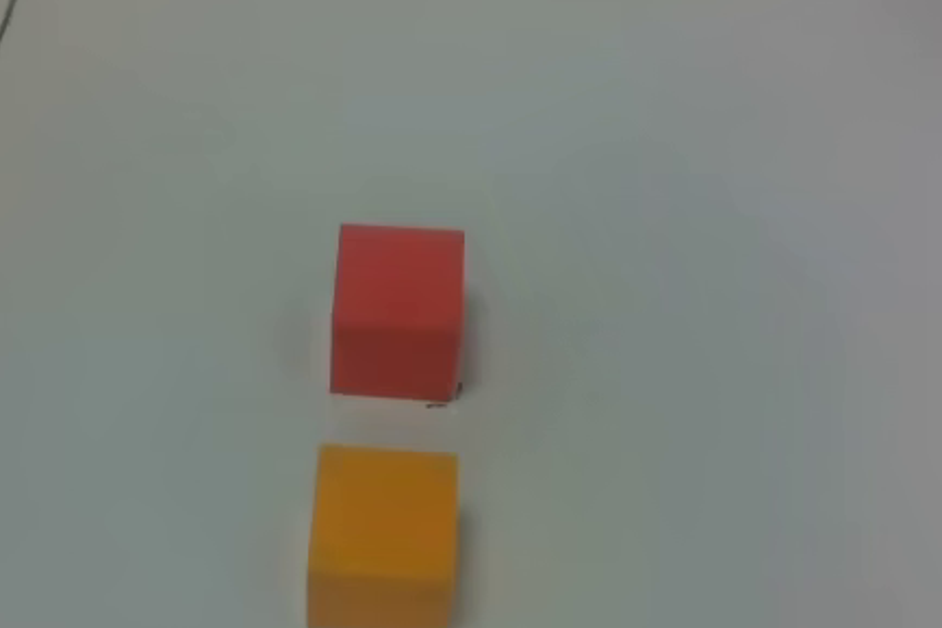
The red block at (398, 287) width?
approx. 4 centimetres

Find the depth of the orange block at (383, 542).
approx. 37 centimetres

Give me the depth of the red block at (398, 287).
approx. 41 centimetres

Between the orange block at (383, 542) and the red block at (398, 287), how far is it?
approx. 9 centimetres

